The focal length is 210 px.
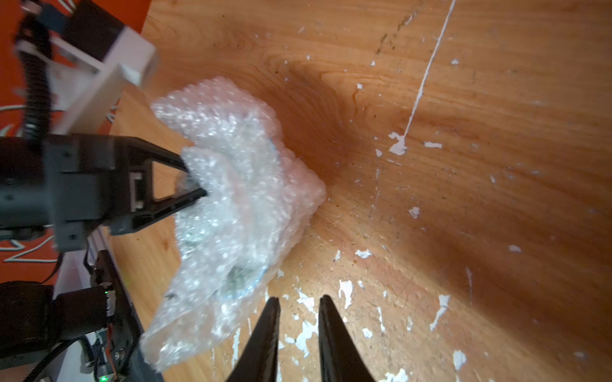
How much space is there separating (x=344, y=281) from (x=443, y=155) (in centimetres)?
10.6

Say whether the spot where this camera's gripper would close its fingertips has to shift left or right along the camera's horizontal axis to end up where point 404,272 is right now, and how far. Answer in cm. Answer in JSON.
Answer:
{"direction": "right", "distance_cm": 6.8}

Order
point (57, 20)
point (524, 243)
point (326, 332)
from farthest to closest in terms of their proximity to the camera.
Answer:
point (57, 20) → point (524, 243) → point (326, 332)

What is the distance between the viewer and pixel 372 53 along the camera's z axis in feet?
0.559

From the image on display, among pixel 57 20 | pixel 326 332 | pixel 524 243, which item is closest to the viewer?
pixel 326 332

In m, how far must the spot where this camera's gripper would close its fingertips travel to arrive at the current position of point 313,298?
0.085

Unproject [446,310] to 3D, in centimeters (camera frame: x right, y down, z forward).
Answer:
(8.7, 6.8, 12.6)

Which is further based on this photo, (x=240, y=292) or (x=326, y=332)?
(x=240, y=292)

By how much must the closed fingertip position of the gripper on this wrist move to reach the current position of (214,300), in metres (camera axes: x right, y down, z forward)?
(-0.054, 0.015, 0.038)

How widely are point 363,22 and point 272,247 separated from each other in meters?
0.184

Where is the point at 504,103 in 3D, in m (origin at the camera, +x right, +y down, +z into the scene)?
(0.119, -0.045, 0.124)

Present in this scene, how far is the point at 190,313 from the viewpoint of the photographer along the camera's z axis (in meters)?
0.131

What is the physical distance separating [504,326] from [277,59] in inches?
10.27

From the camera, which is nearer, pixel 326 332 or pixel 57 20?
pixel 326 332

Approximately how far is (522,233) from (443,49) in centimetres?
11.6

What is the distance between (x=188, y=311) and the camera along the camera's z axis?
0.427 feet

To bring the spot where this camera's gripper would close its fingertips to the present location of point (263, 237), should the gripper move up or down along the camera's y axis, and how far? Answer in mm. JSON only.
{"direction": "up", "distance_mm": 24}

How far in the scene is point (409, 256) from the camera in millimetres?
140

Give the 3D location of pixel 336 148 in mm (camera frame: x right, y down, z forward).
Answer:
(30, -30, 178)

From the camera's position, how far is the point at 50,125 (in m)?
0.129

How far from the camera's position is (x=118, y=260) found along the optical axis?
1.242 feet

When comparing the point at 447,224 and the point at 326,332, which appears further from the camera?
the point at 447,224

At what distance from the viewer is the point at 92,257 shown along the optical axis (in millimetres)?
446

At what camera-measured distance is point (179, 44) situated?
1.131ft

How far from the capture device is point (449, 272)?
0.128 meters

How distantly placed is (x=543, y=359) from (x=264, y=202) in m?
0.156

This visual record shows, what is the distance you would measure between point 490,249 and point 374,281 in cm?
6.9
